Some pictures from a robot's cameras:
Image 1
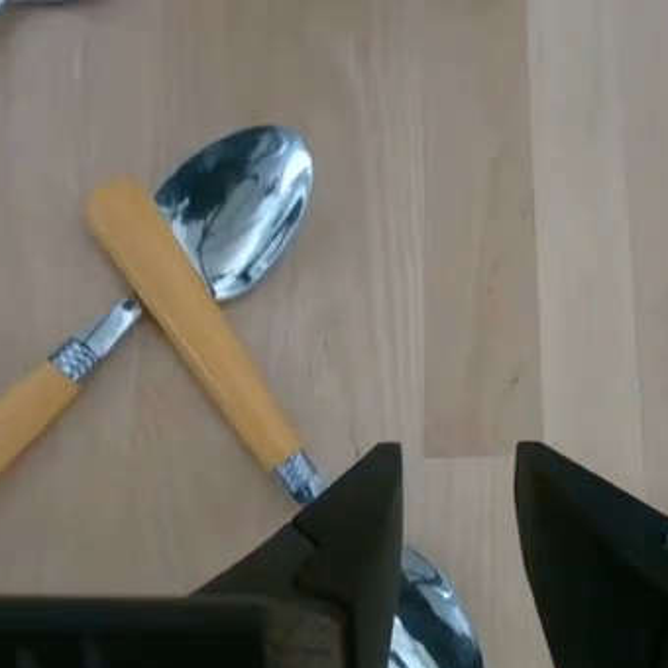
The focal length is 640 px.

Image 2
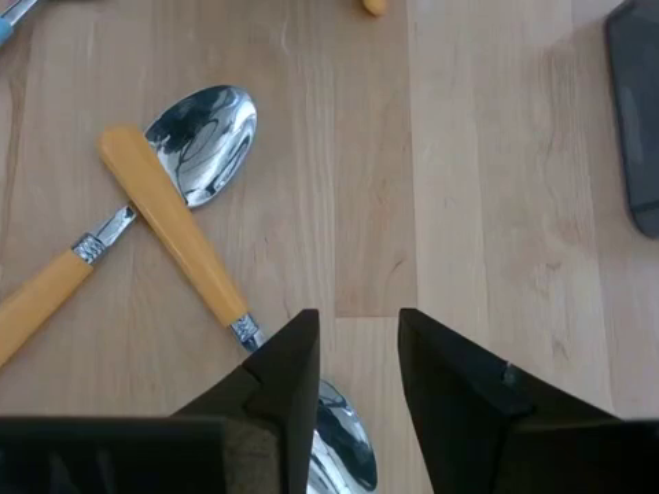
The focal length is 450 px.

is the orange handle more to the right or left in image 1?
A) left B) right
A
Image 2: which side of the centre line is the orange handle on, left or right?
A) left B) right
A
